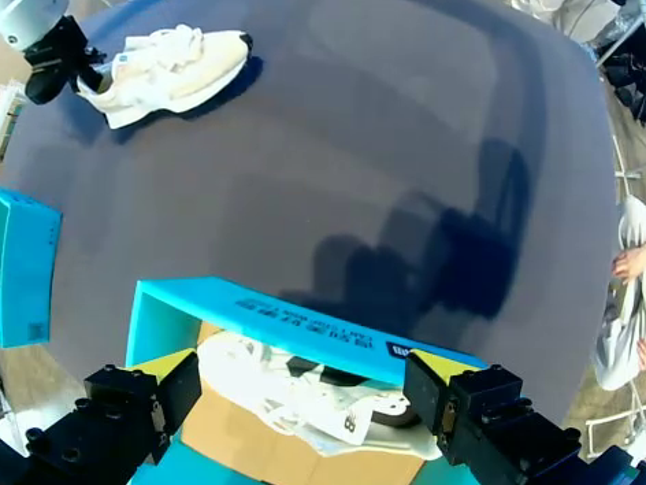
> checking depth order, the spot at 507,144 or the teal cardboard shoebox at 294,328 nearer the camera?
That would be the teal cardboard shoebox at 294,328.
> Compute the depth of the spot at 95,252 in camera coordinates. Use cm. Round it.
Depth: 40 centimeters.
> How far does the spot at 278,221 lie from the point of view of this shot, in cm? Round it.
Somewhere near 36 centimeters.
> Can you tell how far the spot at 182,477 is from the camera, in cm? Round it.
Estimated at 27 centimeters.
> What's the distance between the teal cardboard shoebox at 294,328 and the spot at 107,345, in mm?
I get 392 millimeters.
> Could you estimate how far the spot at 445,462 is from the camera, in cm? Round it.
It's about 25 centimeters away.
